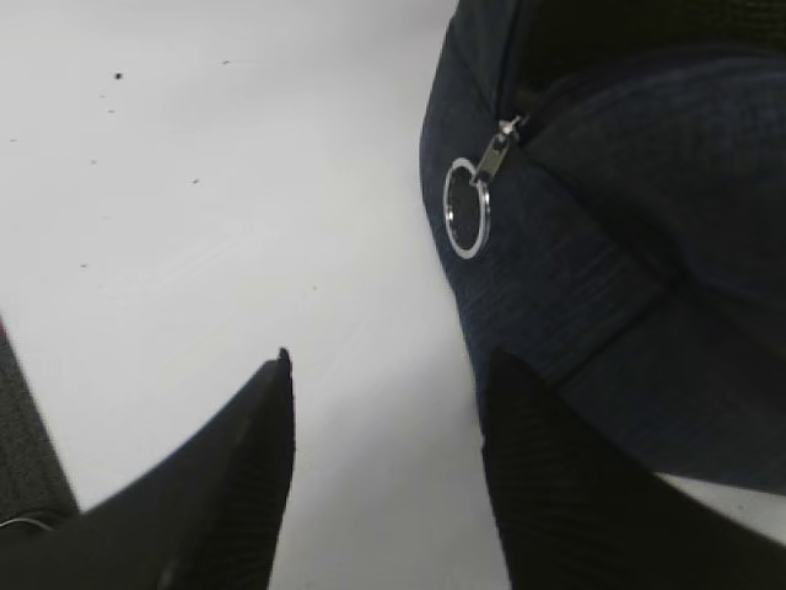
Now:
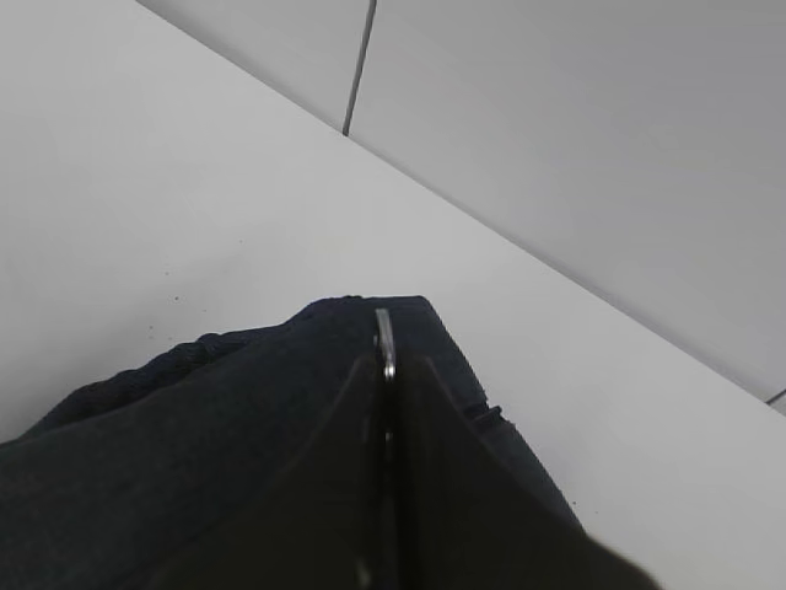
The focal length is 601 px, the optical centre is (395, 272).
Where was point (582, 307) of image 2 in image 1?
out of view
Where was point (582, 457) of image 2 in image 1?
out of view
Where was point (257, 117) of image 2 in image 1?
out of view
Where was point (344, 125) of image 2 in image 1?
out of view
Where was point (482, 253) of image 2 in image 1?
out of view
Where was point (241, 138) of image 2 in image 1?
out of view
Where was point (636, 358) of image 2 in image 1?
out of view
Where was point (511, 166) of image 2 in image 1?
out of view
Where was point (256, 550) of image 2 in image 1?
on the gripper
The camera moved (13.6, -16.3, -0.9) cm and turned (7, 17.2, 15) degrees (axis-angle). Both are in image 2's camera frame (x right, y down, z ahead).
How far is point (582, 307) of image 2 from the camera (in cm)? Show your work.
Same point in image 1: out of view, so can't triangulate
Depth by eye ≈ 46.2 cm
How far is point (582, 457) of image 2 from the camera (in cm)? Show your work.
Same point in image 1: out of view, so can't triangulate
Depth by eye ≈ 38.3 cm
